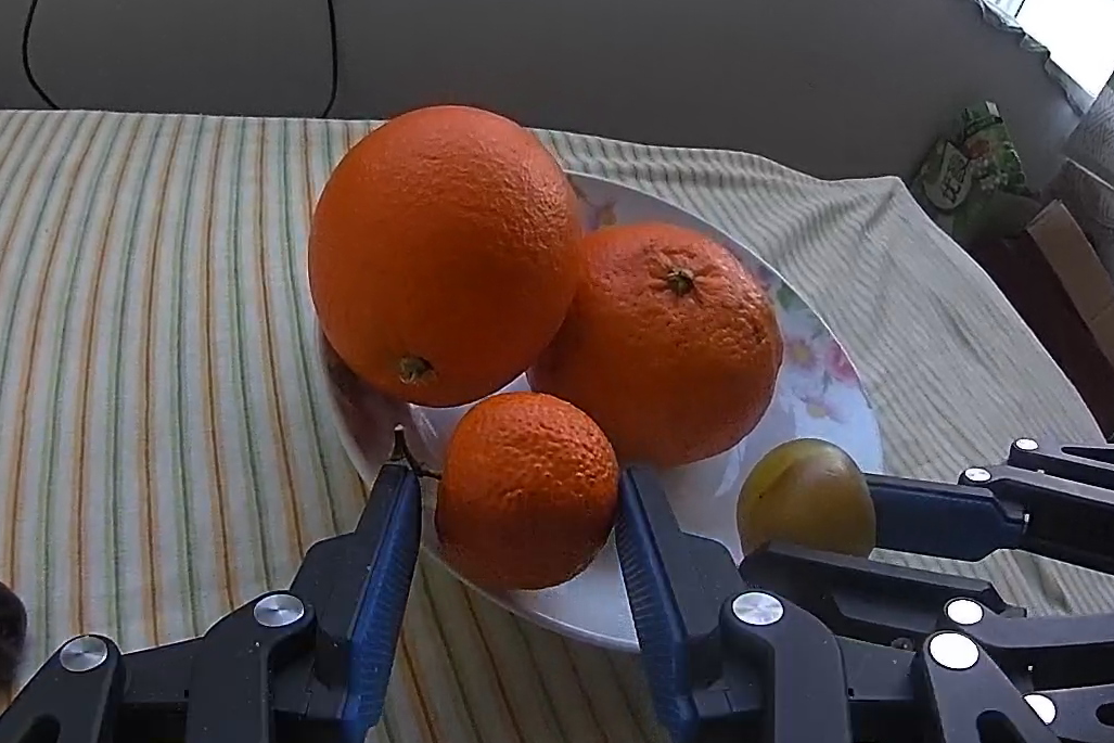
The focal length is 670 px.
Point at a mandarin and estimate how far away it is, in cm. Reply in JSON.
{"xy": [527, 490], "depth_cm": 10.4}
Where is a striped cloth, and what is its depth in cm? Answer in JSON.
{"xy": [45, 298], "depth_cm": 17.1}
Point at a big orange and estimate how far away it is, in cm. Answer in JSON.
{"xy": [443, 252], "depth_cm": 12.7}
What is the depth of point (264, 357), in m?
0.18
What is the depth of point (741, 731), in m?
0.06
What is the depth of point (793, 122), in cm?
64.5
